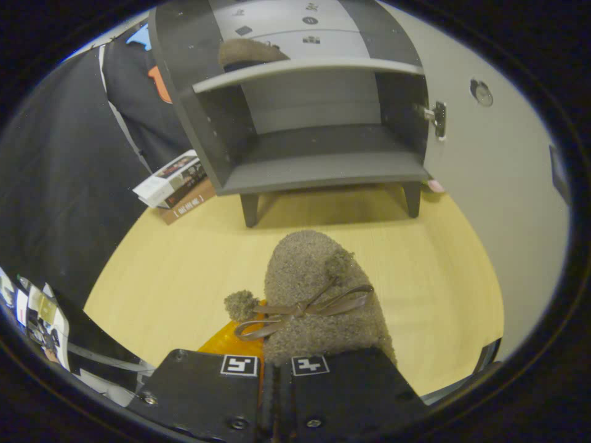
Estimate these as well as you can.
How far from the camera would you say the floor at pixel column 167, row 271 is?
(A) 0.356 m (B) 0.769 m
(A)
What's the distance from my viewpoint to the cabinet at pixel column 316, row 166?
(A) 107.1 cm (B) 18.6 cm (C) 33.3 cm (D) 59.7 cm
(C)
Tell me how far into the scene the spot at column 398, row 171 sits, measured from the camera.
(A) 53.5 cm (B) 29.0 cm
(B)
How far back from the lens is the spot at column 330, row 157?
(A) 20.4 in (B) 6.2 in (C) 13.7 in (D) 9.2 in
(C)
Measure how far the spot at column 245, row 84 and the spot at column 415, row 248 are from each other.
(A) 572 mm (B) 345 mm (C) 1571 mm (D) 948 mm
(A)
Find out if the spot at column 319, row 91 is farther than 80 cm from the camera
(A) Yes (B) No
(B)
